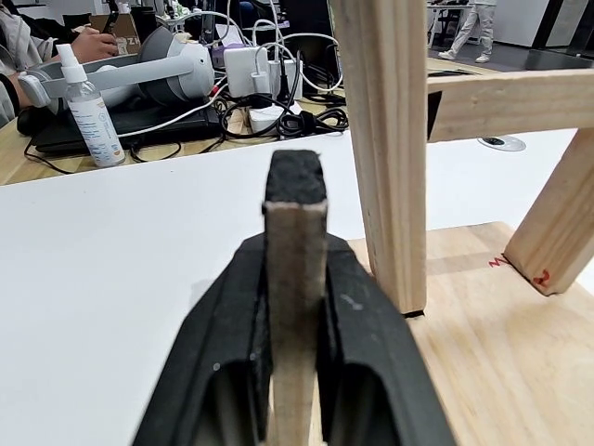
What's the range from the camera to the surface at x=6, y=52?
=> Close to 69.0cm.
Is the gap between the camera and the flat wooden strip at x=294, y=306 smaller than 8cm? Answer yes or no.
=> yes
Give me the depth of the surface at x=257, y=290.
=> Roughly 6.6cm.
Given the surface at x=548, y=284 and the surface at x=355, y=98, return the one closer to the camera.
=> The surface at x=355, y=98 is closer to the camera.
